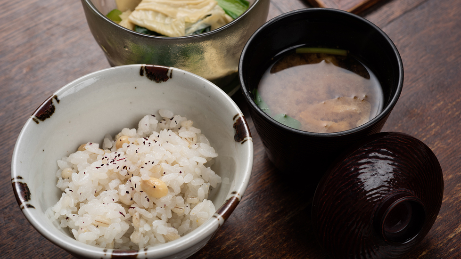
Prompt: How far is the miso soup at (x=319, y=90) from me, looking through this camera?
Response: 28.2 centimetres.

